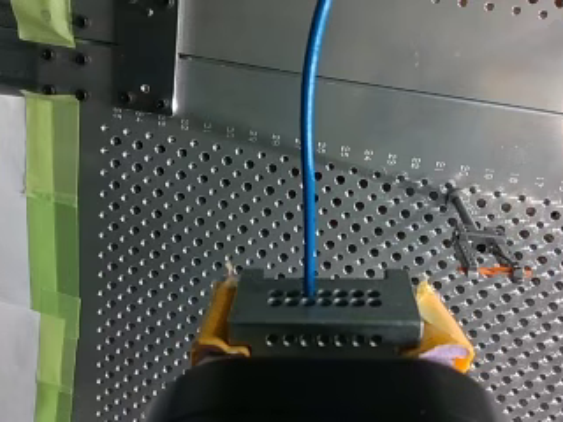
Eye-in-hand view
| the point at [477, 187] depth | 43 cm. |
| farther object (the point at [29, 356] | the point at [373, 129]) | The point at [29, 356]. |
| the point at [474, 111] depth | 41 cm. |
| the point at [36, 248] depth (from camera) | 52 cm. |
